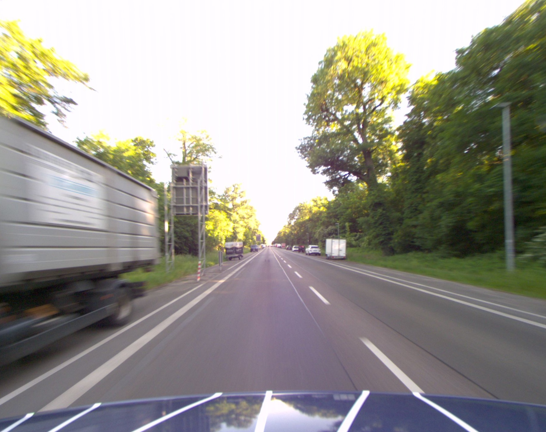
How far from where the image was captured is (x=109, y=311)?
5206 mm

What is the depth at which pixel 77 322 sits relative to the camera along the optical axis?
5291 millimetres

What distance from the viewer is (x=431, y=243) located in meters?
24.5

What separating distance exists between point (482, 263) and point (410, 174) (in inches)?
618

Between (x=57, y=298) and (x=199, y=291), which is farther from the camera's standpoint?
(x=199, y=291)

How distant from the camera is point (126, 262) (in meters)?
6.07

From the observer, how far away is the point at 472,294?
9.74 metres

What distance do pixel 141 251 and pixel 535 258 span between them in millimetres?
17551

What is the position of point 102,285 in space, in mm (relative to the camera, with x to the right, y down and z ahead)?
(-3917, 1606, 6364)

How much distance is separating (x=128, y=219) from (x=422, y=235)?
25.2 metres

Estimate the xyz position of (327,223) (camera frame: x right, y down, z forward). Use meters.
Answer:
(11.58, 1.93, 61.87)

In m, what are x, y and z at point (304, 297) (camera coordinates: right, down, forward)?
(0.98, 2.59, 8.85)

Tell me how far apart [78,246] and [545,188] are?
18825 mm

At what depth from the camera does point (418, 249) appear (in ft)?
99.3

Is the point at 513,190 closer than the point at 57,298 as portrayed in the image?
No

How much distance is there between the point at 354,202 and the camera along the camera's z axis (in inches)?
2174

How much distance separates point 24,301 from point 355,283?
35.1ft

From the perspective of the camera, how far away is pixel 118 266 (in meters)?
5.75

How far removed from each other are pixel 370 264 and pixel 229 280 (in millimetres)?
14126

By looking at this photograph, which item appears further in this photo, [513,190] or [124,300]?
[513,190]

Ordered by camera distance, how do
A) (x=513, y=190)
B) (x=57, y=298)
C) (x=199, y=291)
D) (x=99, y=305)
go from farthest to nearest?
(x=513, y=190) → (x=199, y=291) → (x=99, y=305) → (x=57, y=298)

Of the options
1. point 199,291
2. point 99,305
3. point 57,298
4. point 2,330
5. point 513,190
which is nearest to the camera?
point 2,330

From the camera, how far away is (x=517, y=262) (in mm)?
14799
